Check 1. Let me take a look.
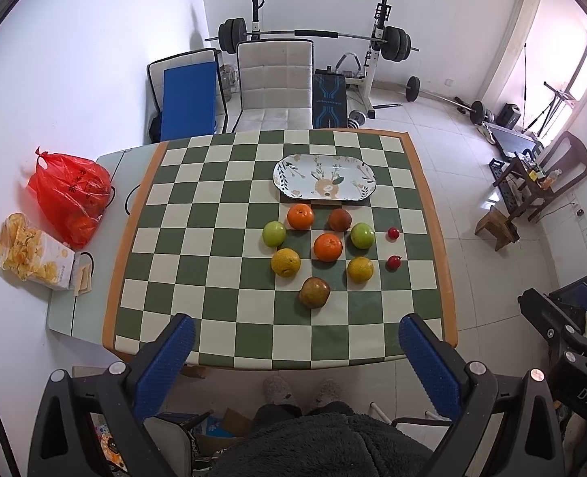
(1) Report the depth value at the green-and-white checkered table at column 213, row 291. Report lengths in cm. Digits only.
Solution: 53.1
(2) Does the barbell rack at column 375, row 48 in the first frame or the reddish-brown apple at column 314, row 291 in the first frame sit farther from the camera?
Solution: barbell rack
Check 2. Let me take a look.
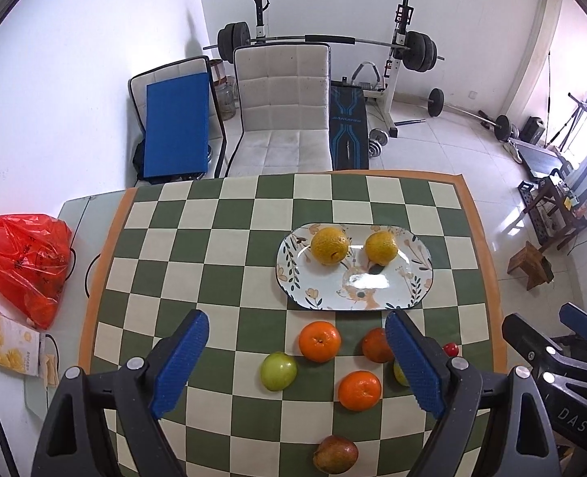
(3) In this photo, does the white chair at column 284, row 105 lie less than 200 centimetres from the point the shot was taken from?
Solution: yep
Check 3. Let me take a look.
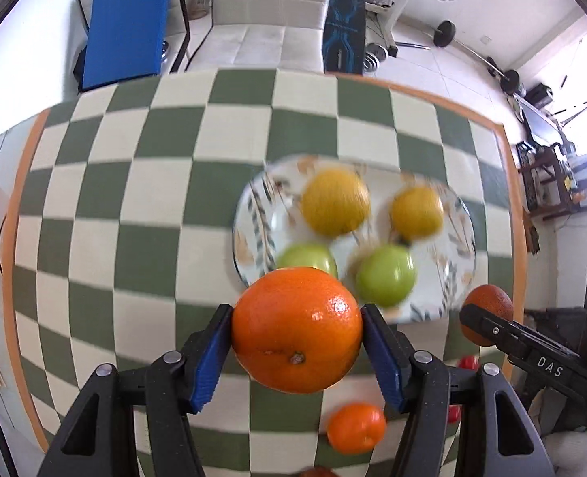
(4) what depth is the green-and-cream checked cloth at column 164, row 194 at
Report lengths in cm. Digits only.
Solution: 23.9
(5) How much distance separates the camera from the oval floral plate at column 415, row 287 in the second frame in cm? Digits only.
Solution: 39.3
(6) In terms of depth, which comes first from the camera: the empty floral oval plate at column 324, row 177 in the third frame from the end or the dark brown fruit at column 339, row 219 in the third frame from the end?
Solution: dark brown fruit
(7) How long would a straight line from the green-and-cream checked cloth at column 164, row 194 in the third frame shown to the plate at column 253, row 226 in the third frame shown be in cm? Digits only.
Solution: 10.9
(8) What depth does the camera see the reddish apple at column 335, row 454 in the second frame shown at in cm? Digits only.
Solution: 23.8
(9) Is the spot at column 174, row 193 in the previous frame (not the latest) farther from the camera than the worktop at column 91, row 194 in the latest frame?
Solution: yep
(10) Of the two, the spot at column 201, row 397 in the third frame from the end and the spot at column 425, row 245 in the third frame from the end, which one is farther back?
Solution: spot at column 201, row 397 in the third frame from the end
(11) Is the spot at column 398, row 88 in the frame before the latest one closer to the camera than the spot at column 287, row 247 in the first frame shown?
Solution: nope
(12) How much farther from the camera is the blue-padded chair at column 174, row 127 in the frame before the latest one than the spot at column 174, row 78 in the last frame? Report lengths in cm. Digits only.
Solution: 61.3
